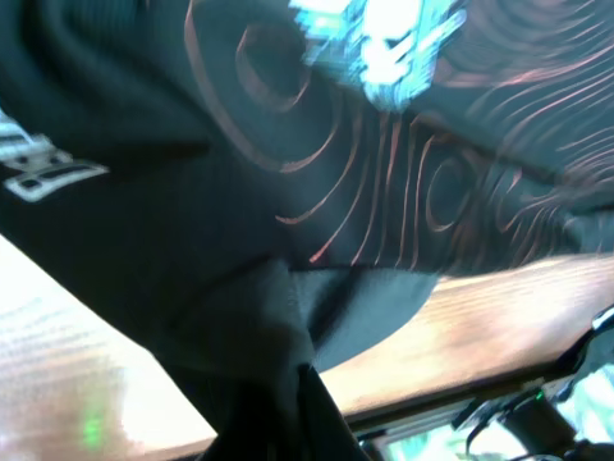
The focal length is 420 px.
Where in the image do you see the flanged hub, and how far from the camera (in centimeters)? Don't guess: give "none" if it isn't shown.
none

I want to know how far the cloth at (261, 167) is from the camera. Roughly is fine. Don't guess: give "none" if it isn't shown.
I'd say 18 cm.

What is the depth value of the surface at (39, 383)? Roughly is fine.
Maybe 21 cm.

